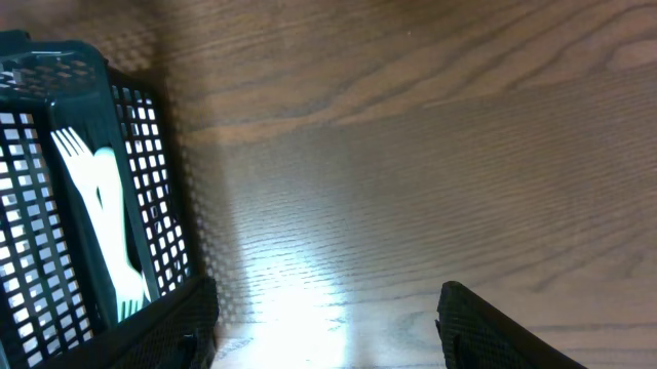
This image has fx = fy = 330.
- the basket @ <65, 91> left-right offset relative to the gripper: left 21.6 centimeters
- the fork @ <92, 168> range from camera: 28.8 centimeters
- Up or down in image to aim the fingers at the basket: up
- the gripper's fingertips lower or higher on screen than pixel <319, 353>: higher
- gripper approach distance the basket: 20.5 centimeters
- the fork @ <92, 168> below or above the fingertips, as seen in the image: above
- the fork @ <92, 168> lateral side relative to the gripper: left
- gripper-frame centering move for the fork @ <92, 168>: left 20.4 centimeters, down 3.7 centimeters
